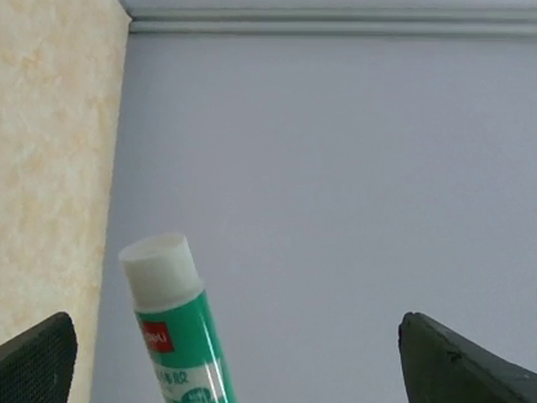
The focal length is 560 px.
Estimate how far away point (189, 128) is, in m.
0.81
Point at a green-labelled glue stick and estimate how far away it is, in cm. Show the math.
Pixel: (159, 265)
Endpoints: (155, 370), (222, 350)
Size in the image = √((222 − 155)² + (370 − 350)²) = 70 px
Physical size ≈ 1.8 cm
Distance = focal length × physical size / size in the image = 560 × 1.8 / 70 = 14.4 cm
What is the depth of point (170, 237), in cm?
14.3
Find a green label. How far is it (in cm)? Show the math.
Pixel: (178, 330)
Endpoints: (162, 391), (227, 371)
Size in the image = √((227 − 162)² + (391 − 371)²) = 68 px
Physical size ≈ 1.8 cm
Distance = focal length × physical size / size in the image = 560 × 1.8 / 68 = 14.8 cm
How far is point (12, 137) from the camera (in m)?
0.52
